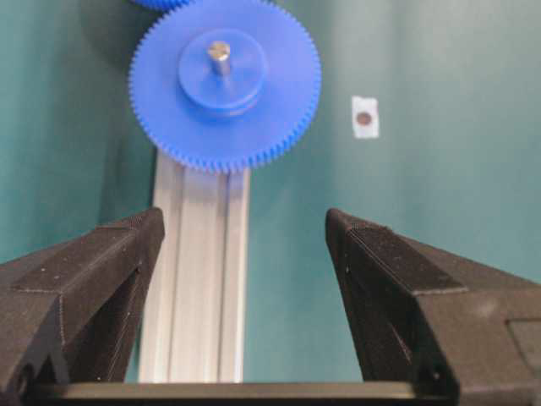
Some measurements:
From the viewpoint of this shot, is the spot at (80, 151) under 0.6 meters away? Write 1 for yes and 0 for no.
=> 1
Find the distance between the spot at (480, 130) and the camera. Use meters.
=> The spot at (480, 130) sits about 0.381 meters away.
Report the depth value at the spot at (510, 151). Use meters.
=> The spot at (510, 151) sits about 0.375 meters away.
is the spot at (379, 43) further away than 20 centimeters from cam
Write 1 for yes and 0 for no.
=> 1
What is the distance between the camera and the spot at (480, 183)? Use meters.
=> Approximately 0.369 meters.
